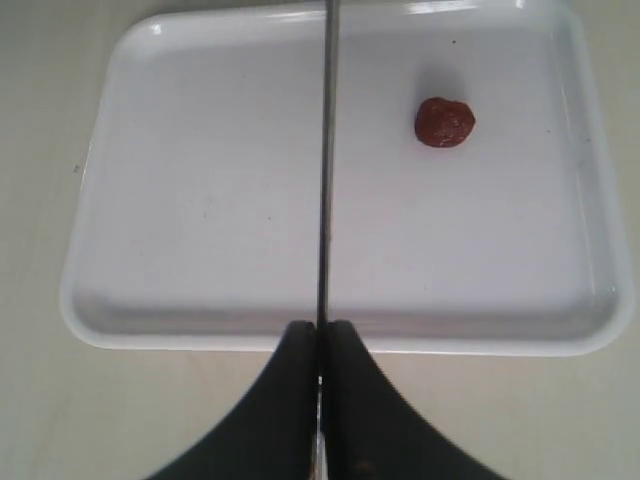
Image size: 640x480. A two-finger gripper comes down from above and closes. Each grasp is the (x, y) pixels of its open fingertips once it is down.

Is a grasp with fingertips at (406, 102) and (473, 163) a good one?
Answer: Yes

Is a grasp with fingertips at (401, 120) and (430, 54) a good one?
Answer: No

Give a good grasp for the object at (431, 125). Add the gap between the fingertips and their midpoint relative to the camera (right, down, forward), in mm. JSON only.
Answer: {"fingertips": [[438, 92], [447, 168]], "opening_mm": 44, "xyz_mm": [62, -46, 248]}

